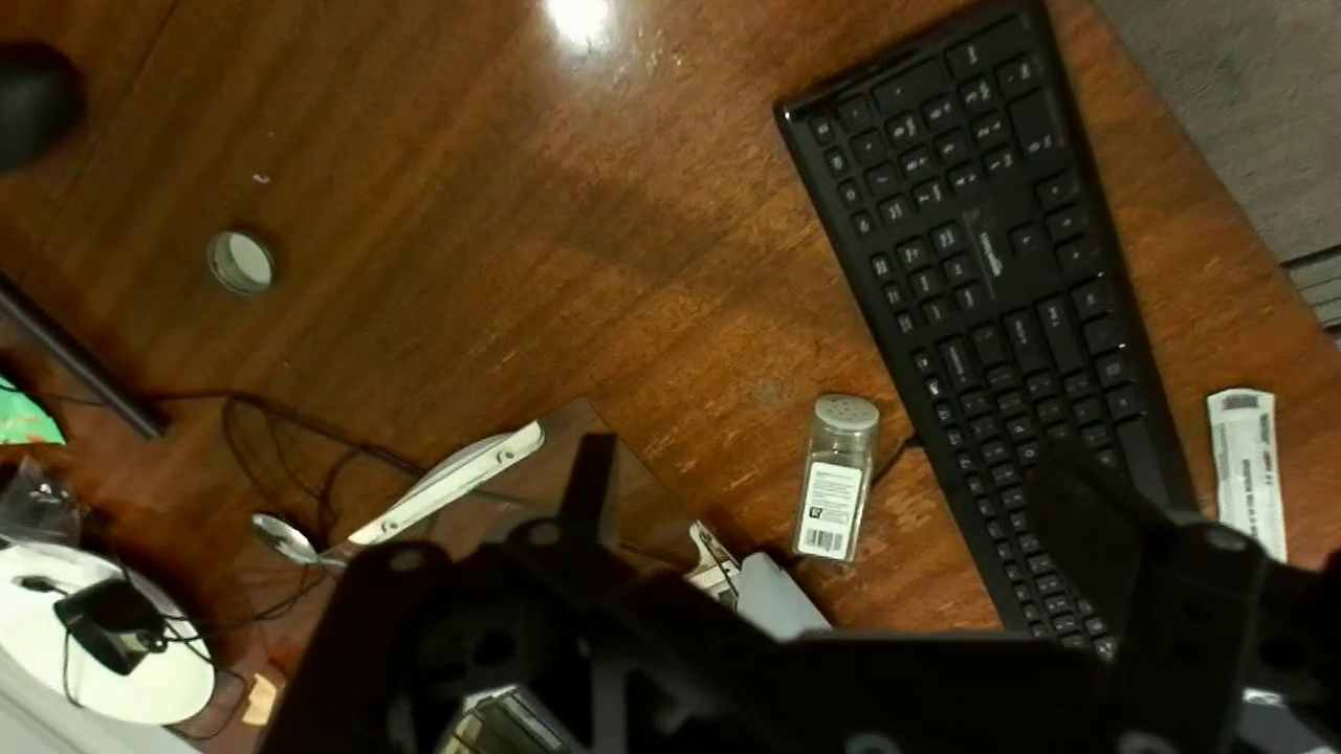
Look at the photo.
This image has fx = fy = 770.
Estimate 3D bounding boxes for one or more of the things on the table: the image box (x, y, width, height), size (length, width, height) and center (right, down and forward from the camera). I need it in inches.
clear glass shaker: [793, 394, 87, 167]; [3.9, 1.6, 1.9]; [4.2, 2.4, 19.6] in
small round metal lid: [814, 394, 65, 37]; [1.5, 0.2, 1.4]; [4.3, 0.8, 19.0] in

